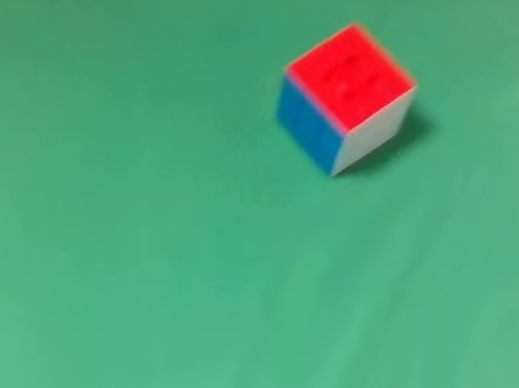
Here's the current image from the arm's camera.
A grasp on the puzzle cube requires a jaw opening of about 7.5cm.
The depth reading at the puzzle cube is 53.1cm.
